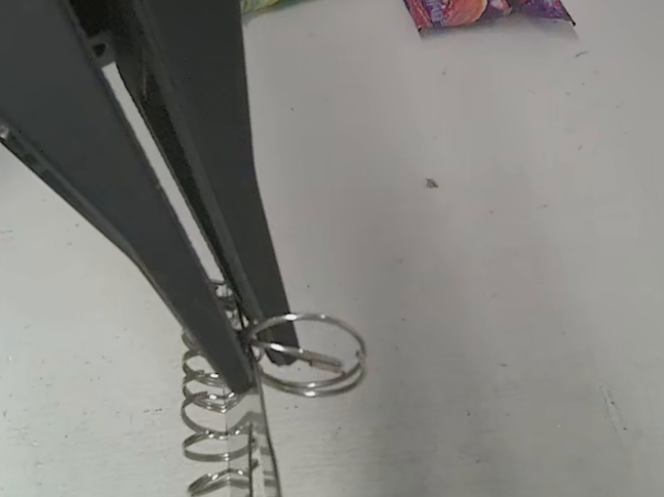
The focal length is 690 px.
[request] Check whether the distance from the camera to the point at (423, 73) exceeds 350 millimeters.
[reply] Yes
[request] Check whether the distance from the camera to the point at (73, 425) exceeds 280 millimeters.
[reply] Yes
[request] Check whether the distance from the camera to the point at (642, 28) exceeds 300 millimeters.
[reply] Yes
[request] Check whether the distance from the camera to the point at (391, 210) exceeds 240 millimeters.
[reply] Yes
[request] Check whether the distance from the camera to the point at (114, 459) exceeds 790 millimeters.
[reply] No
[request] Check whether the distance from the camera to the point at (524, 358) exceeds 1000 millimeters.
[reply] No
